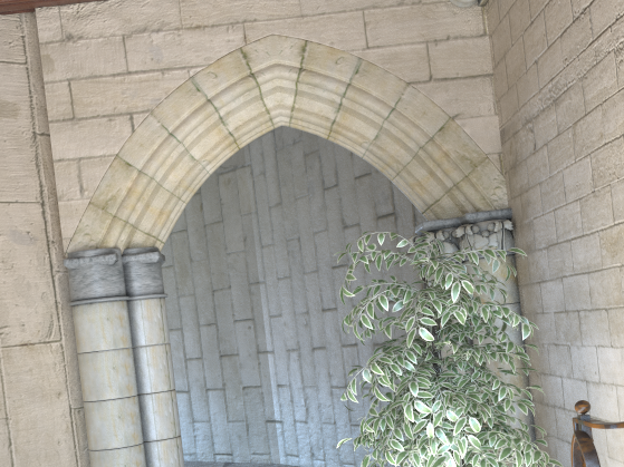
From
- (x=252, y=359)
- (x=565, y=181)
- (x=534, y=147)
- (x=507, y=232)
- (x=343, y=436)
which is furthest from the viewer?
(x=252, y=359)

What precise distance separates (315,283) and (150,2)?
4.26m

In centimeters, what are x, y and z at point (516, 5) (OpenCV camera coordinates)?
(86, -96, 430)

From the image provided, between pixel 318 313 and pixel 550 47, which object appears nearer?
pixel 550 47

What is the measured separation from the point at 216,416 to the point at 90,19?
6.10 m

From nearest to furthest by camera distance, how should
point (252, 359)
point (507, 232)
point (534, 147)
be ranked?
point (534, 147) → point (507, 232) → point (252, 359)

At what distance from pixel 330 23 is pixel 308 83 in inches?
11.7

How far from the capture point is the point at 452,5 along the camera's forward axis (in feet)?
15.9

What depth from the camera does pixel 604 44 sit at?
3283mm

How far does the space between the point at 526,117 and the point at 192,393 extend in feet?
22.5

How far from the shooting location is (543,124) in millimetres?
4061

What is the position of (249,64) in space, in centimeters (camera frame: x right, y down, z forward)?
(-30, -80, 480)

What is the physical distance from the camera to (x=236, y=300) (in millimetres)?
9886

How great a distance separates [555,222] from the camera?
4008 mm

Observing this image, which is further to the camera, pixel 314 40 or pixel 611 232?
pixel 314 40

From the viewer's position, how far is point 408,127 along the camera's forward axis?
188 inches

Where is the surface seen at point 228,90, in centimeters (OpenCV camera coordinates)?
(-40, -67, 478)

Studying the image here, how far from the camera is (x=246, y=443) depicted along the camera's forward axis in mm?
9815

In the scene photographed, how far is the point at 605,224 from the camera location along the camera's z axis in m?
3.41

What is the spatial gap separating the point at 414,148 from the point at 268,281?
4779 mm

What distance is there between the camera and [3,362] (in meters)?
4.53

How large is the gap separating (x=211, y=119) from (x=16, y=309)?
4.25ft

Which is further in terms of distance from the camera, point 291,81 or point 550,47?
point 291,81
